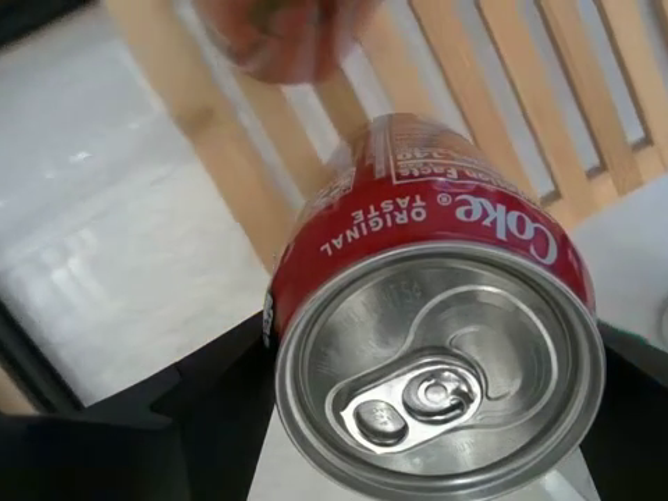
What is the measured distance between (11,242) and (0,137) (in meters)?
0.076

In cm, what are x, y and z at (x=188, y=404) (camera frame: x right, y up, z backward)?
(-2.0, -2.2, -6.4)

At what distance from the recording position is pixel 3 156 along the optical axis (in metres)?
0.332

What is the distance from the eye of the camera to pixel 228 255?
363 millimetres

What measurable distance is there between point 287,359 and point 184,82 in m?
0.145

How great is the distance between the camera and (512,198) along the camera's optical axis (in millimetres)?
81

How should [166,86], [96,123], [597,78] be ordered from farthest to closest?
[96,123] > [597,78] > [166,86]

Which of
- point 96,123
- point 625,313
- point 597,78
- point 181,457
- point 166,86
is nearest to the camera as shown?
point 181,457

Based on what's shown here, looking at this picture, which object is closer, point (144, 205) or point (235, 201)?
point (235, 201)

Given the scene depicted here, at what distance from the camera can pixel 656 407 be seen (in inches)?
2.57

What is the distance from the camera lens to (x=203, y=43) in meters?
0.184

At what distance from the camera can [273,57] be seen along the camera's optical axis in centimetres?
16.2

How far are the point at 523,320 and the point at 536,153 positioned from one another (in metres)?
0.163

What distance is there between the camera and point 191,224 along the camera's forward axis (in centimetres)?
35.7

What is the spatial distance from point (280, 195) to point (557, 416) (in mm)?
143

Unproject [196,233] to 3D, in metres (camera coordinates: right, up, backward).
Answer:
(-0.107, 0.014, -0.358)

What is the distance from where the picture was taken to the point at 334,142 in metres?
0.197

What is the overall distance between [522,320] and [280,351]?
0.140ft

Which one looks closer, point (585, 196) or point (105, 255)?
point (585, 196)

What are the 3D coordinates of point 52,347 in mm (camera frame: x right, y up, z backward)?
(-218, -75, -356)

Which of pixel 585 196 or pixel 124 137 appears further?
pixel 124 137

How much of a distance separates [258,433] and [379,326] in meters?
0.037

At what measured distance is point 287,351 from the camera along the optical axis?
80mm
